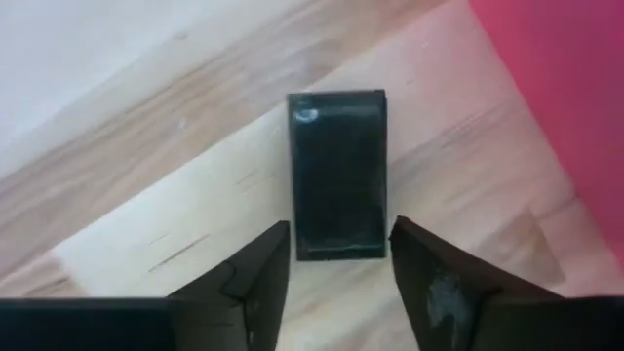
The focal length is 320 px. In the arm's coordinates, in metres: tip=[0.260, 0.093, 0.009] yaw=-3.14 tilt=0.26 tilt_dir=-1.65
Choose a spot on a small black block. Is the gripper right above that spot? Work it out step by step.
Small black block: pixel (337, 175)
Going straight down, the gripper lands at: (342, 230)
Offset right in the picture ≈ -0.002 m
Offset up in the picture ≈ 0.020 m
Picture right, in the arm's axes = (cos(yaw), sin(yaw)) = (cos(-3.14), sin(-3.14)) = (-1.000, -0.002)
Picture up, in the arm's axes = (-sin(yaw), cos(yaw)) = (0.002, -1.000)
Move = offset right · picture right + offset up · picture up = -0.002 · (-1.000, -0.002) + 0.020 · (0.002, -1.000) = (0.002, -0.020) m
Goal = tip + move = (0.260, 0.093) + (0.002, -0.020) = (0.262, 0.073) m
Distance to move = √(0.002² + (-0.020)²) = 0.02010 m
Lined up (within 0.02 m)? 0.02010 ≥ 0.02, so no
